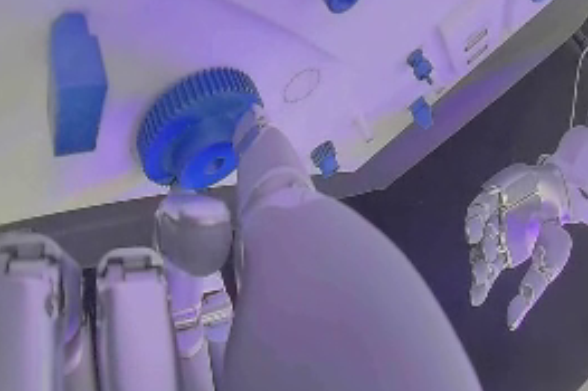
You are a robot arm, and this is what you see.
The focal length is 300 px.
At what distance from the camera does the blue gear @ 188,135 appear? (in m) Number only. 0.118
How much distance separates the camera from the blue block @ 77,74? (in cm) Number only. 5.6
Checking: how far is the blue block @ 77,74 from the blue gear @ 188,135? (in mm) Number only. 64
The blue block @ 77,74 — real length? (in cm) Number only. 3.0
